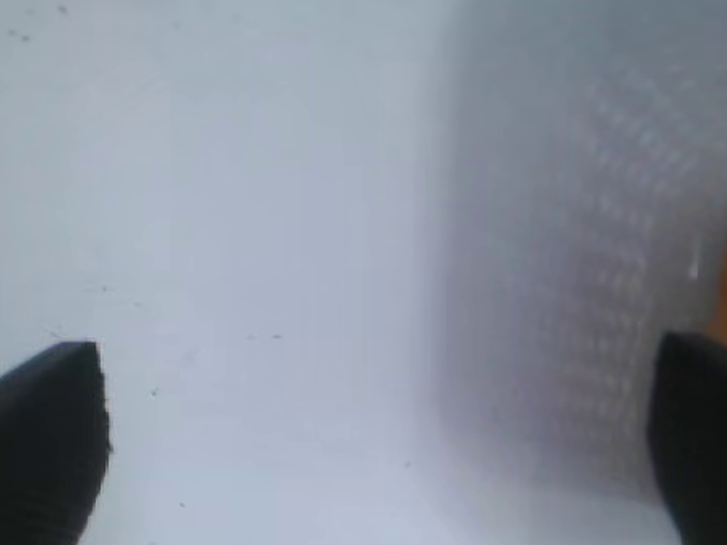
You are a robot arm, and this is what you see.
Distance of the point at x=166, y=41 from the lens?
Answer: 23.2 cm
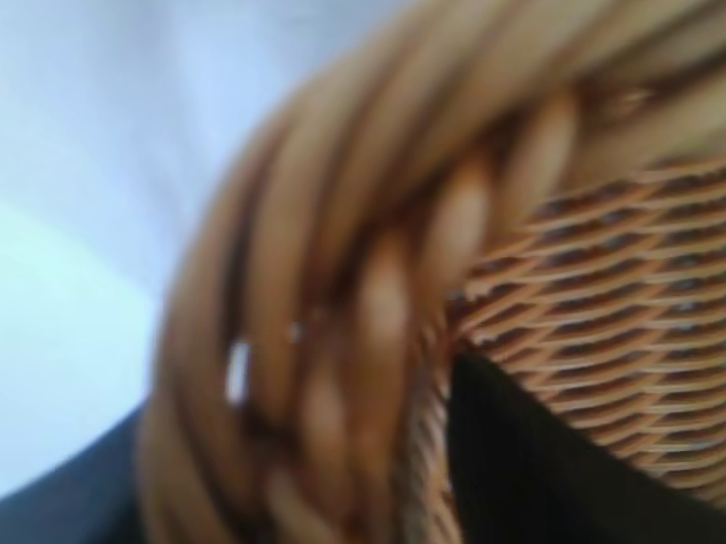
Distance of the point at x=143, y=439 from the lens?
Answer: 8.9 cm
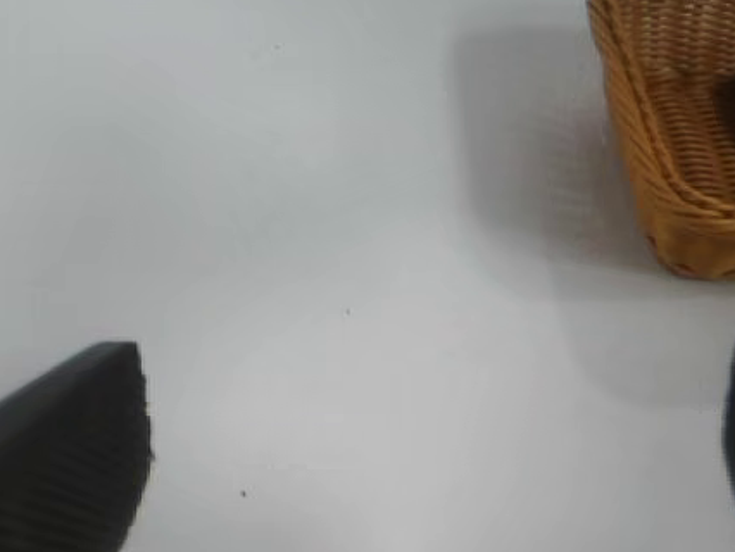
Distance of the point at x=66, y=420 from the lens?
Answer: 10.0 cm
